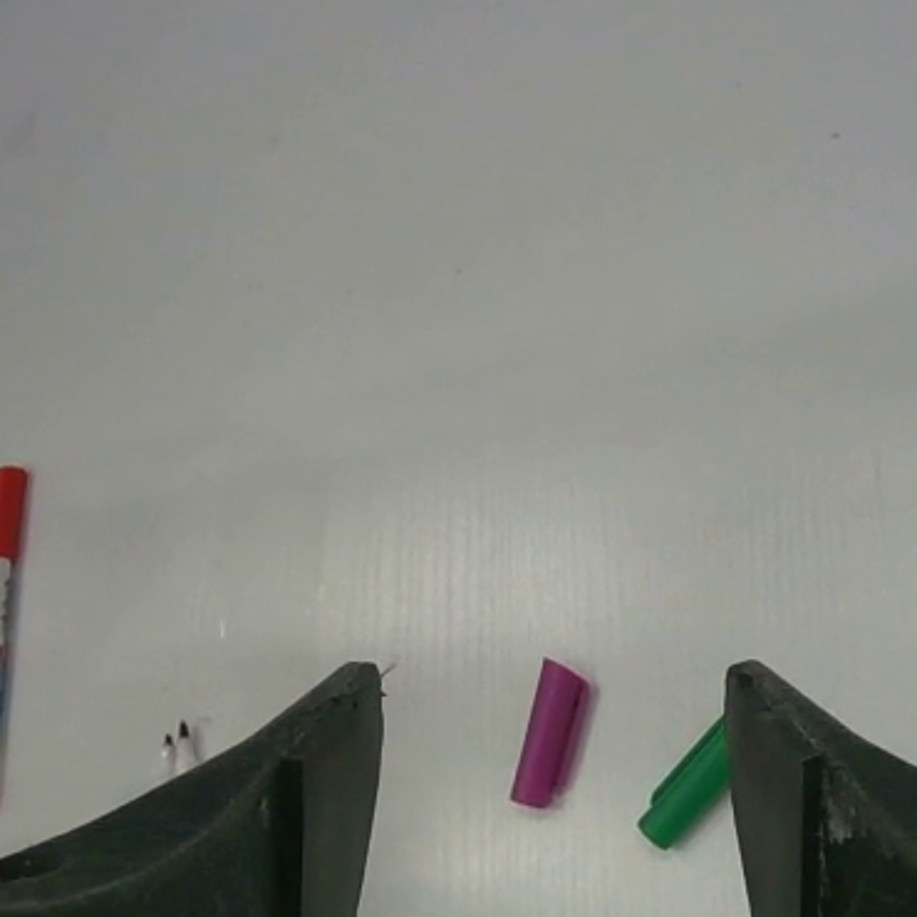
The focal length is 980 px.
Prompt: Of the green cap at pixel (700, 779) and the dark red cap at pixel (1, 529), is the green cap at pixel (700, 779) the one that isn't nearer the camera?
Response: no

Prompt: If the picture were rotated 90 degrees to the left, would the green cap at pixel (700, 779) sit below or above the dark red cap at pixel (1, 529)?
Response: above

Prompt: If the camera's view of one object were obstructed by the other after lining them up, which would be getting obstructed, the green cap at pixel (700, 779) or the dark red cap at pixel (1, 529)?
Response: the dark red cap

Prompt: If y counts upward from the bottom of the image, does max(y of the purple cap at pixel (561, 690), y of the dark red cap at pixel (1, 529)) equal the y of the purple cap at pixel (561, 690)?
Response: no

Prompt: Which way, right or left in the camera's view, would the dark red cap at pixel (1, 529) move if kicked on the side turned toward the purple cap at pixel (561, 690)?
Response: left

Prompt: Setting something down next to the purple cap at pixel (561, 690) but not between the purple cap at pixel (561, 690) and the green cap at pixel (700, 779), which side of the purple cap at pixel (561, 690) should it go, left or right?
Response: left

